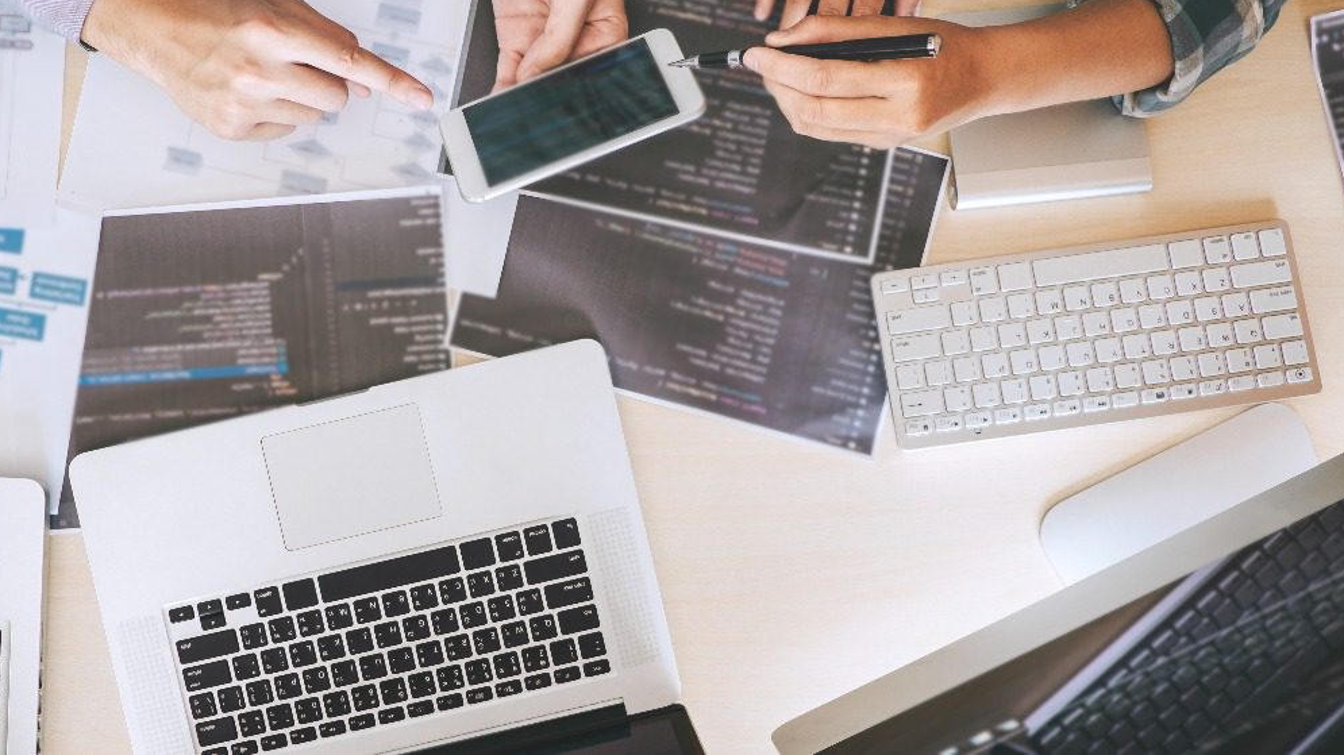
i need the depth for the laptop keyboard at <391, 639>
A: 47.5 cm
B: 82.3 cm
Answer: B
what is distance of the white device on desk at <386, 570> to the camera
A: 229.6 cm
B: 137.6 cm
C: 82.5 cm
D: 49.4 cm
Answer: C
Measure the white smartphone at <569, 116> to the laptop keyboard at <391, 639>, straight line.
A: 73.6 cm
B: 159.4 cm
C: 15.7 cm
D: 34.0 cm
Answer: D
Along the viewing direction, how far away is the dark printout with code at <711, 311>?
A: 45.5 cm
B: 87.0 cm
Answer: B
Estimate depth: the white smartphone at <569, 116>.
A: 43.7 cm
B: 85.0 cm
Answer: B
